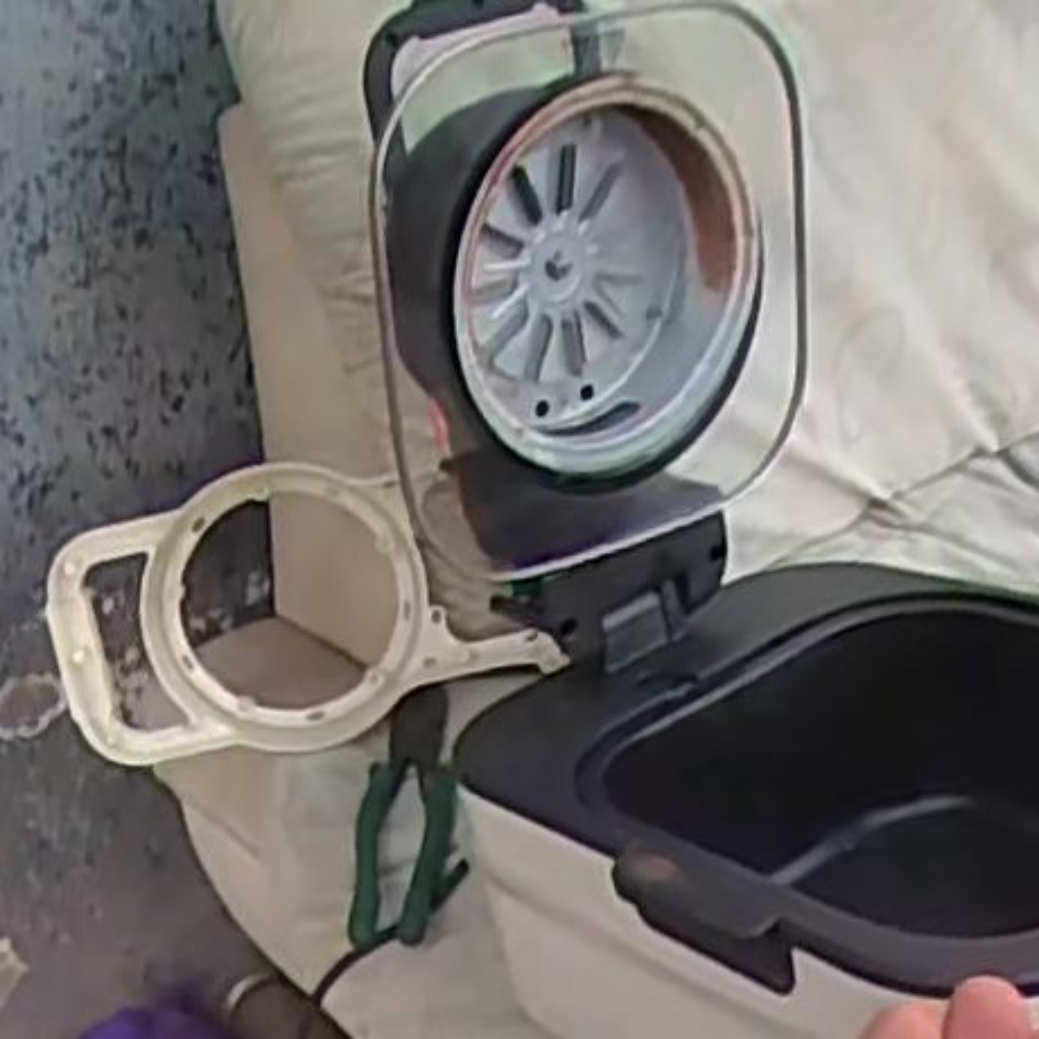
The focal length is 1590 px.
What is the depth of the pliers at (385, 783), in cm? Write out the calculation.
Edge pixels: (429, 686), (409, 945)
Real size across the view ≈ 14.8 cm
Apparent size = sqrt((429 - 409)^2 + (945 - 686)^2) = 260 px
Distance from the camera = focal length * real size / apparent size = 1590 * 14.8 / 260 = 90.5 cm
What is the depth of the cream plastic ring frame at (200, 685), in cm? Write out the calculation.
Edge pixels: (46, 584), (563, 662)
Real size across the view ≈ 31.4 cm
Apparent size = sqrt((563 - 46)^2 + (662 - 584)^2) = 523 px
Distance from the camera = focal length * real size / apparent size = 1590 * 31.4 / 523 = 95.5 cm
